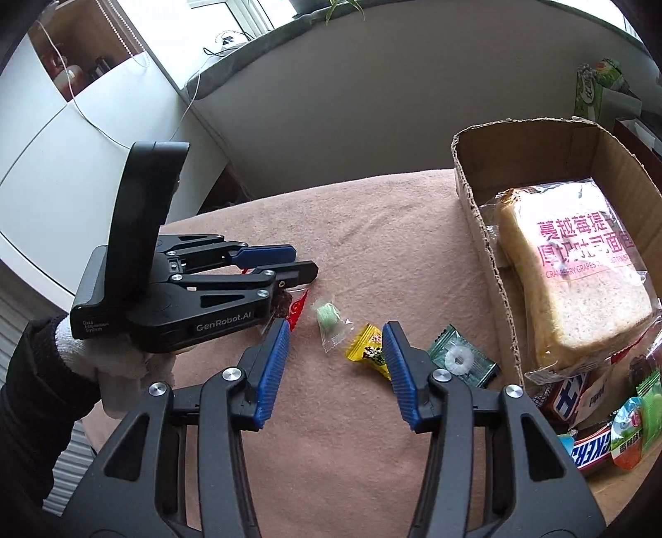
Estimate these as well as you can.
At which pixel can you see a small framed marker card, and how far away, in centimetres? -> I don't see a small framed marker card.
